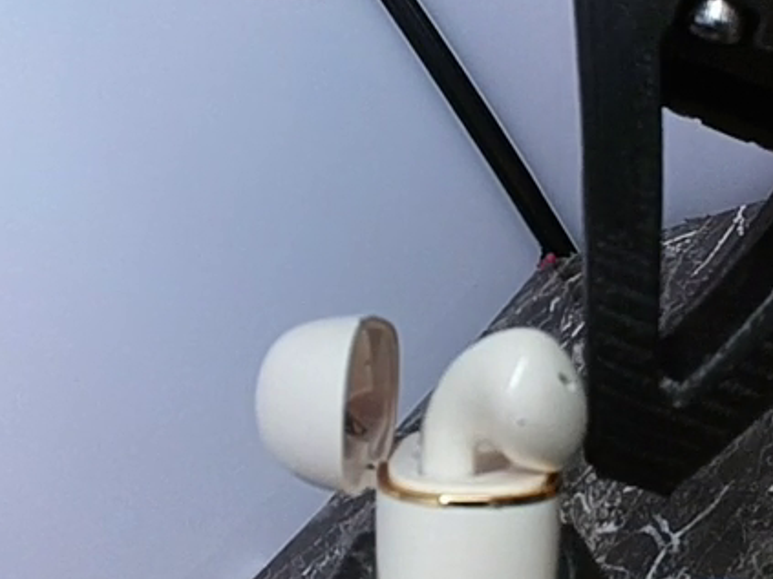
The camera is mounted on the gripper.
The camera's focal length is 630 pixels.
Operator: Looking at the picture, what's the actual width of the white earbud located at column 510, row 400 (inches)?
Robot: I'd estimate 0.7 inches.
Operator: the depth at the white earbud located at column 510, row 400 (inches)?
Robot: I'd say 2.4 inches.
